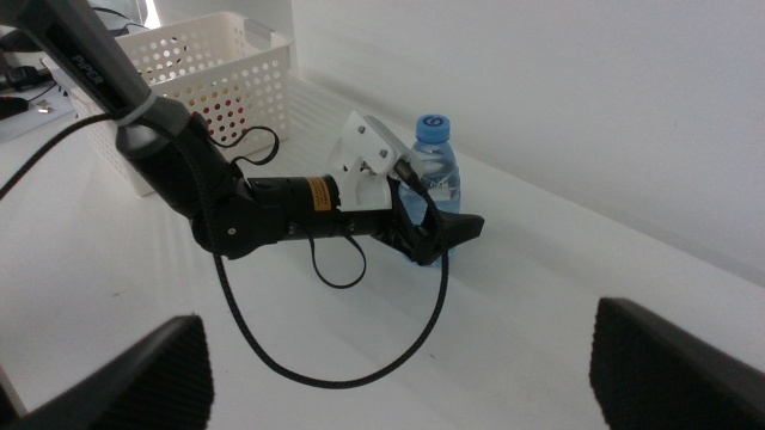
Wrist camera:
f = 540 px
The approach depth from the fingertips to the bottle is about 396 millimetres.
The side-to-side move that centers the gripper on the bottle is 39 millimetres right.
